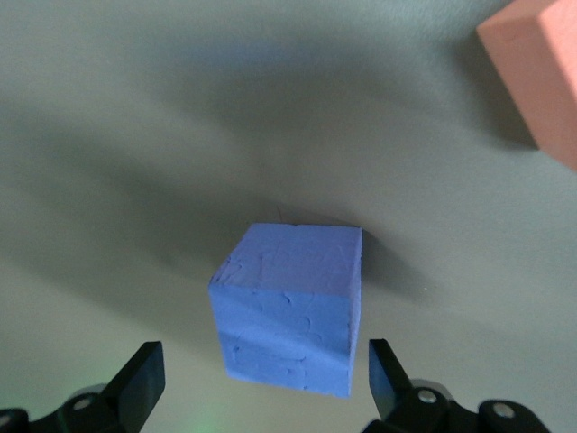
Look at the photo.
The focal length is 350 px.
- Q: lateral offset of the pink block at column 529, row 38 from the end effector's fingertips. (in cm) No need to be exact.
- Taken left-right from the claw, the pink block at column 529, row 38 is located 8 centimeters to the right.
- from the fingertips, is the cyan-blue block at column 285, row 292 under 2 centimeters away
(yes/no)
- No
